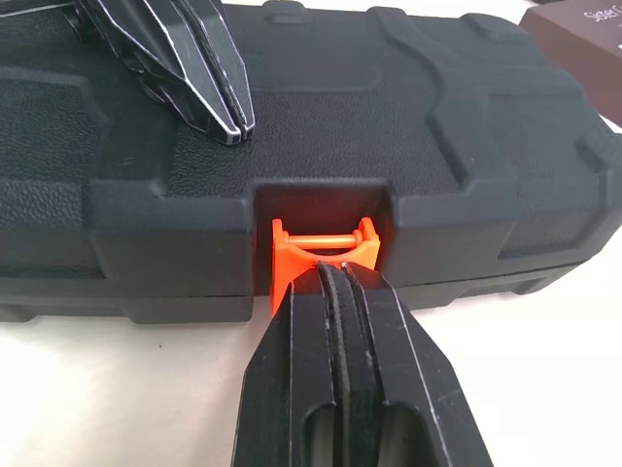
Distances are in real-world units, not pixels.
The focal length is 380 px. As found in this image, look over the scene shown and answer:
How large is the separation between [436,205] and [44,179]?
0.313 ft

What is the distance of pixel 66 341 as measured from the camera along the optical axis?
12.0cm

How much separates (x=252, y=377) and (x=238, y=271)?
0.045 m

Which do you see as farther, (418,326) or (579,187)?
(579,187)

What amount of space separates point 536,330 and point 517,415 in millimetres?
34

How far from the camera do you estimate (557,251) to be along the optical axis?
0.409 ft

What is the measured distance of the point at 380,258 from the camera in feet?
0.352

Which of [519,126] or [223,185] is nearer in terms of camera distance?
[223,185]

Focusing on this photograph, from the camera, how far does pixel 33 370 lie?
11.4 centimetres

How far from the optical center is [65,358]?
0.117 meters

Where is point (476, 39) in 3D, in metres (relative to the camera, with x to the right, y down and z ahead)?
(0.076, -0.090, 0.176)

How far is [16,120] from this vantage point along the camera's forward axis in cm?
9.8

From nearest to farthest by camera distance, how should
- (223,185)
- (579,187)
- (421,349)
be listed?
(421,349) < (223,185) < (579,187)

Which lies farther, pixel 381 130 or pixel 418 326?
pixel 381 130

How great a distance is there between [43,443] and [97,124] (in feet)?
0.286

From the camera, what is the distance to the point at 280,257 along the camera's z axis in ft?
0.314

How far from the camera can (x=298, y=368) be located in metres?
0.058

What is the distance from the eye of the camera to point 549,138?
12.6 centimetres

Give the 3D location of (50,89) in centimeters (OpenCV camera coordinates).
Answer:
(-7.4, -4.1, 10.7)

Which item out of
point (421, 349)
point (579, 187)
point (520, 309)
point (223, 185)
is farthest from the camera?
point (520, 309)

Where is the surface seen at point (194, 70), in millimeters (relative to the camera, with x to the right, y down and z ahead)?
(-30, -42, 97)

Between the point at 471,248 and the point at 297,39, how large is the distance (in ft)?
0.324

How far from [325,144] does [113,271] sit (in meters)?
0.065
